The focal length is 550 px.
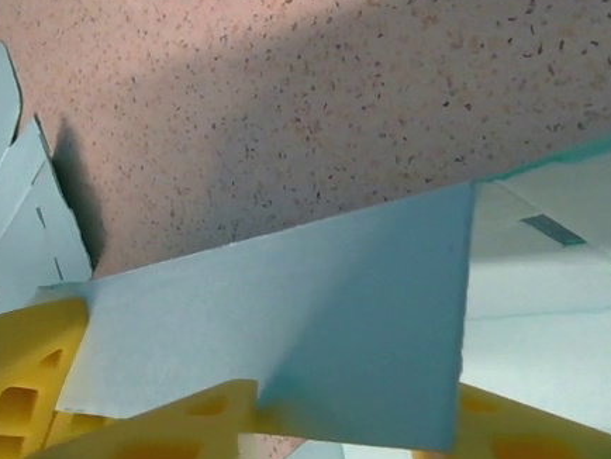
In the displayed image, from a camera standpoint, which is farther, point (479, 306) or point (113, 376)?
point (479, 306)

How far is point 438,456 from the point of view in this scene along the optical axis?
7.2 cm

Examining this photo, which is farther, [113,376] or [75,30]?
[75,30]

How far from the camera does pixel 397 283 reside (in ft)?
0.28

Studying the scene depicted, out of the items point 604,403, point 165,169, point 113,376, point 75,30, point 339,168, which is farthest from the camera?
point 75,30

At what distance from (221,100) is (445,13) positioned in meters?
0.13

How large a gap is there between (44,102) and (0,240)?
0.526ft

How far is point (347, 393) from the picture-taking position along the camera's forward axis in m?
0.08

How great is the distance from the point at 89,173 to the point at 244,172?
0.526 feet

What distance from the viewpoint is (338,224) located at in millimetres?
100

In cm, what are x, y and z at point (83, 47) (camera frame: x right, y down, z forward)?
(-14.6, -12.0, 36.2)

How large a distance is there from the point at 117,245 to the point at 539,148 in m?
0.28

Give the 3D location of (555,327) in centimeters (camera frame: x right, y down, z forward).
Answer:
(7.9, 3.1, 17.2)

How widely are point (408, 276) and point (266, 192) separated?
0.18 metres

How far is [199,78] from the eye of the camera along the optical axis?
28.3 cm

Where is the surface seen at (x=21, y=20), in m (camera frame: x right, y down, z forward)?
(-0.219, -0.161, 0.424)

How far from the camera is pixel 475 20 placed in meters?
0.18

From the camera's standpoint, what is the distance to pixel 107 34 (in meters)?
0.34

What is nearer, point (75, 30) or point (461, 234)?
point (461, 234)

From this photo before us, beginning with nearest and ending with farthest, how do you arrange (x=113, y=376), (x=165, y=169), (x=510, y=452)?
(x=510, y=452) < (x=113, y=376) < (x=165, y=169)

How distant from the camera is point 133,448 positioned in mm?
73

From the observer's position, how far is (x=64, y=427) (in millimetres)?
167

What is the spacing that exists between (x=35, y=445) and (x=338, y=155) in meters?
0.14
